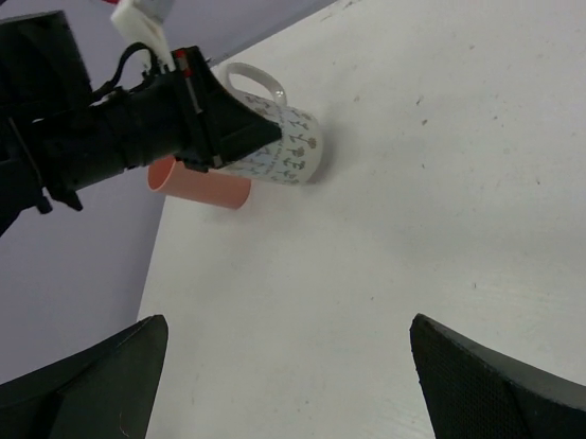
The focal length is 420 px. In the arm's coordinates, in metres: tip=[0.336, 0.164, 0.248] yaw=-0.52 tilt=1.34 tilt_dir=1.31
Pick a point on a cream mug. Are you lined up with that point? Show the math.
Cream mug: pixel (287, 161)
Where the gripper would land if lowered vertically: (529, 361)
Gap right in the image ≈ -0.189 m
Gap up in the image ≈ 0.227 m
Image right, in the arm's axes = (cos(yaw), sin(yaw)) = (cos(-0.52), sin(-0.52)) = (0.868, -0.497)
Image up, in the arm's axes = (-sin(yaw), cos(yaw)) = (0.497, 0.868)
Move = gap right × image right + gap up × image up = -0.189 × (0.868, -0.497) + 0.227 × (0.497, 0.868) = (-0.051, 0.291) m
Target = tip + move = (0.336, 0.164) + (-0.051, 0.291) = (0.285, 0.455) m
Length of the move = √((-0.051)² + 0.291²) = 0.295 m
Lined up (within 0.02 m)? 0.295 ≥ 0.02, so no
